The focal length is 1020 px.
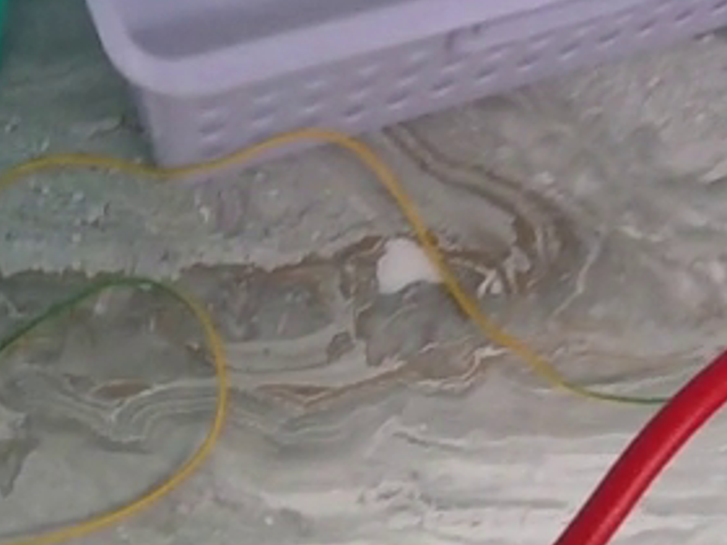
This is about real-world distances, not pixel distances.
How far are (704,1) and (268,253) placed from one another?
0.532ft

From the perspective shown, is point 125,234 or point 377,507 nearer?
point 377,507

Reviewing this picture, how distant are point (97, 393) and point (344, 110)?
109mm

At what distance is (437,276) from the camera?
0.322m

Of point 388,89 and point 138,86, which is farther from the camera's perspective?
point 388,89

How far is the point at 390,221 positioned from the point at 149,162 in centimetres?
7.7

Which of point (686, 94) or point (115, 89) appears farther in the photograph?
point (686, 94)

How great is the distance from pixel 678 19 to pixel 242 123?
6.01 inches

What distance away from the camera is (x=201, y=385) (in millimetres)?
301

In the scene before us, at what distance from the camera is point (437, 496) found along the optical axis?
0.297 meters

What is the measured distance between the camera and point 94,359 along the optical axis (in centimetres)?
30.0

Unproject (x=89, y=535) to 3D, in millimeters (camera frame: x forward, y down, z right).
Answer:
(282, 74, -76)

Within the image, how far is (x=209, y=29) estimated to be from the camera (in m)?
0.340

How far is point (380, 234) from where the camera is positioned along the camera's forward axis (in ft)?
1.066

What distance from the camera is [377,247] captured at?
0.323 metres

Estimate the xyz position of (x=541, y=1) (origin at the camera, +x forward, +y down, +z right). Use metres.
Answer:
(0.264, -0.069, 0.046)

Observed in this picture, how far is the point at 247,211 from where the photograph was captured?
322 mm

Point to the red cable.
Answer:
[715,382]
